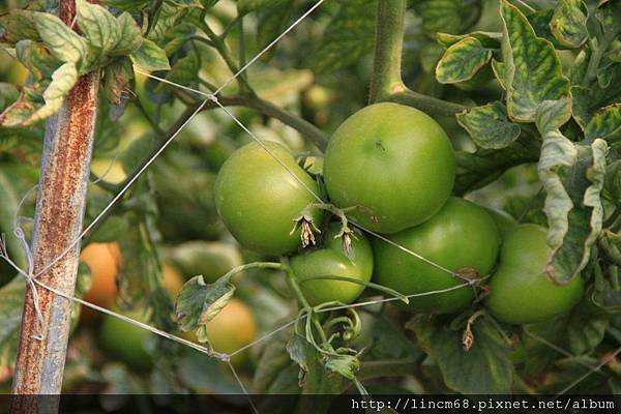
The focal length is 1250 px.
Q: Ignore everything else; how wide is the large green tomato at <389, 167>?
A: 7.6 cm
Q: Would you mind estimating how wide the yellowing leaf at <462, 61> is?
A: 2.2 cm
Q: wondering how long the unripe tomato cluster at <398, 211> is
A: 22.8 cm
